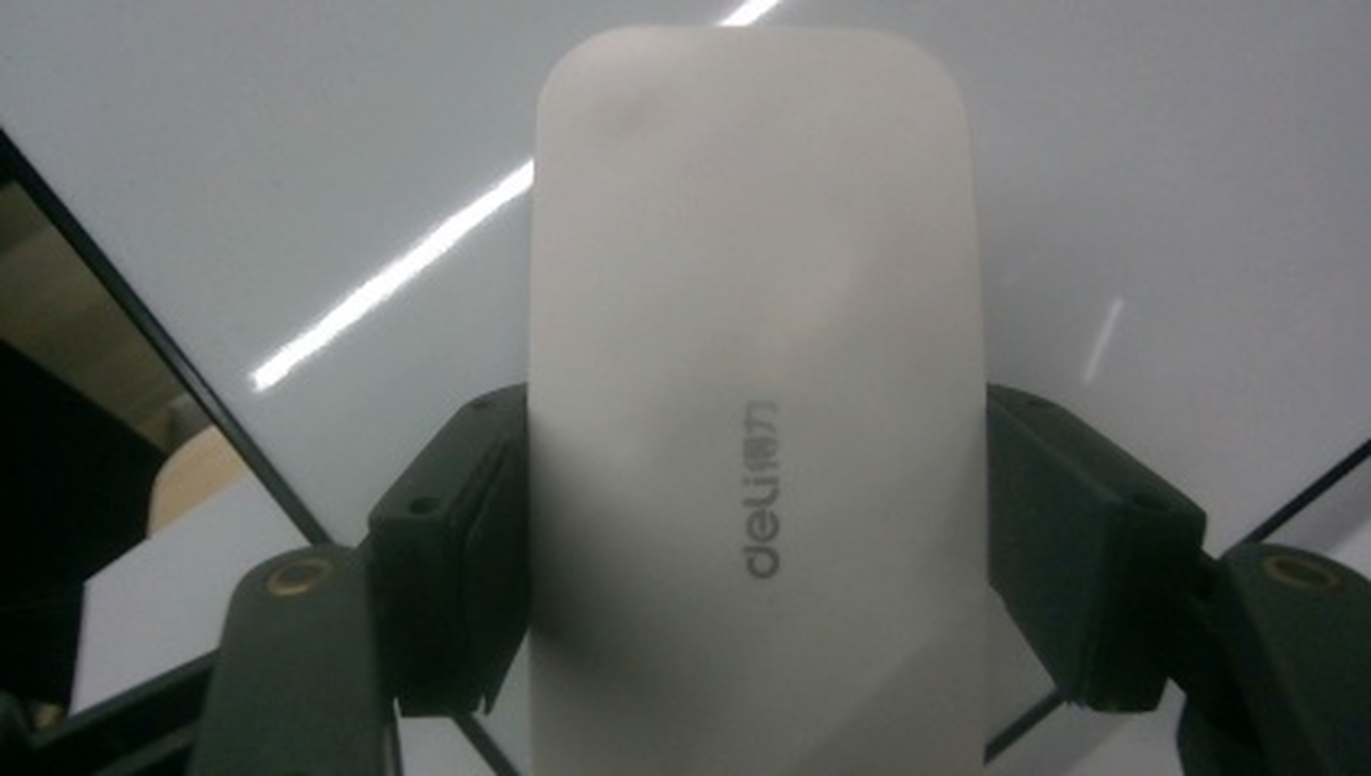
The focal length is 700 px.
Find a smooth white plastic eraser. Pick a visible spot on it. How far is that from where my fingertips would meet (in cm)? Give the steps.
Where the fingertips would meet: pixel (745, 434), depth ≈ 11.4 cm
Smooth white plastic eraser: pixel (758, 363), depth ≈ 9.3 cm
Ahead = object depth - fingertip depth = 9.3 - 11.4 = -2.1 cm
Right of the fingertips ≈ 0.0 cm
Down from the fingertips ≈ -1.1 cm
Total distance = √(ahead² + right² + down²) = √((-2.1)² + 0.0² + (-1.1)²) = 2.4 cm
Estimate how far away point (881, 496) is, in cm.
9.3
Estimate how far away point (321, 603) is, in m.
0.063
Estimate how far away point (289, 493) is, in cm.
11.6
